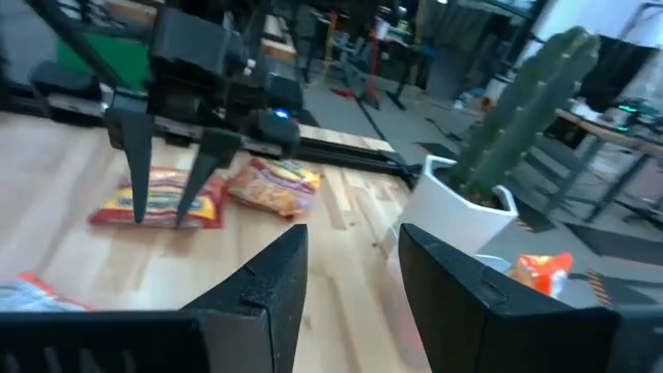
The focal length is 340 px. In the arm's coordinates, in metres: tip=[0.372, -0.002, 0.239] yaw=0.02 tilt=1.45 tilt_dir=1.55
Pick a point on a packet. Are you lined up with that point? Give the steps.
Packet: pixel (275, 185)
Where the gripper would land, going straight down: below the picture
Gap right in the picture ≈ -0.042 m
Gap up in the picture ≈ 0.354 m
Picture right, in the arm's axes = (cos(yaw), sin(yaw)) = (cos(0.02), sin(0.02)) = (1.000, 0.020)
Picture up, in the arm's axes = (-sin(yaw), cos(yaw)) = (-0.020, 1.000)
Move = gap right * picture right + gap up * picture up = -0.042 * (1.000, 0.020) + 0.354 * (-0.020, 1.000) = (-0.049, 0.353) m
New position = tip + move = (0.372, -0.002) + (-0.049, 0.353) = (0.323, 0.351) m
Distance to move = sqrt((-0.049)^2 + 0.353^2) = 0.356 m
Lined up (within 0.02 m)? 0.356 >= 0.02, so no
